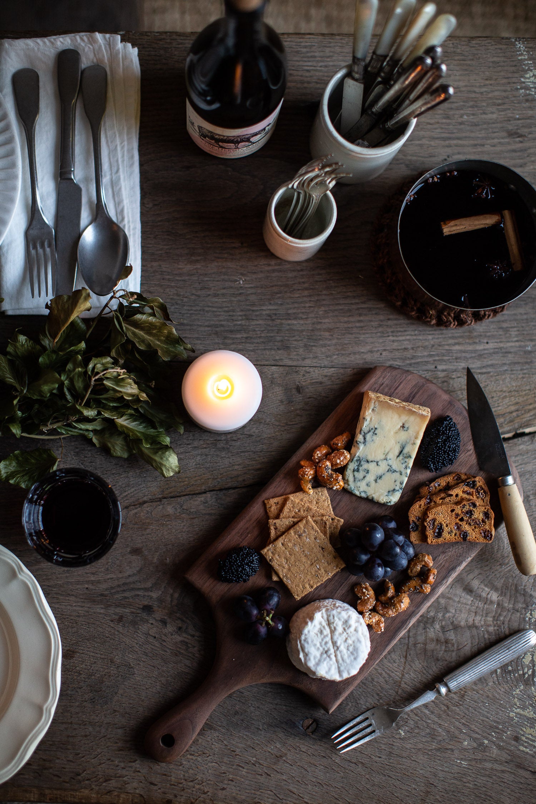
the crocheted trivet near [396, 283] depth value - 0.643 m.
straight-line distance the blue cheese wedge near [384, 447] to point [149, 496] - 0.224 m.
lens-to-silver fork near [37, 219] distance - 0.613 m.
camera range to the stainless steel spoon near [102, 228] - 0.618 m.
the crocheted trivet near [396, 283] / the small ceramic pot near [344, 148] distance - 0.134 m.
